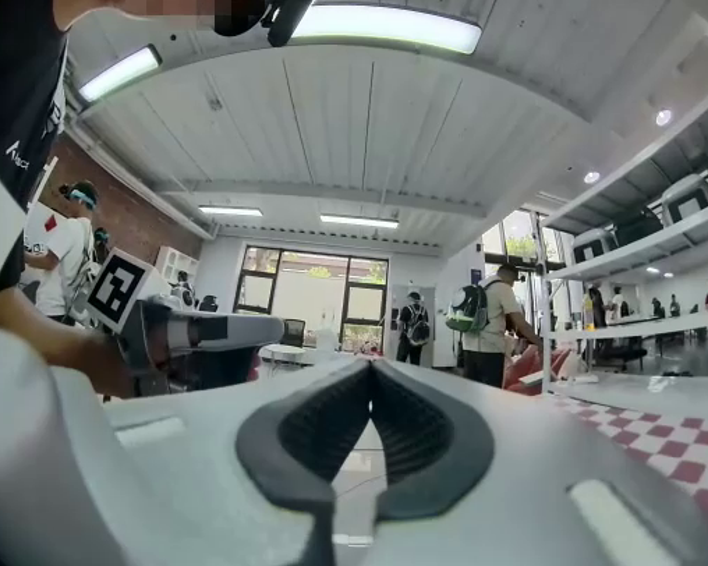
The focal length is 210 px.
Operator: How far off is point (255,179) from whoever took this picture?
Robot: 298 centimeters from the camera.
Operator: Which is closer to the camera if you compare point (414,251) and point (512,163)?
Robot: That's point (512,163).
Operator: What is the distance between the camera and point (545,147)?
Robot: 151 centimeters or so.
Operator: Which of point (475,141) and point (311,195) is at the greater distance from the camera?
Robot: My answer is point (311,195).
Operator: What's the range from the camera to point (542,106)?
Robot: Around 97 centimeters.
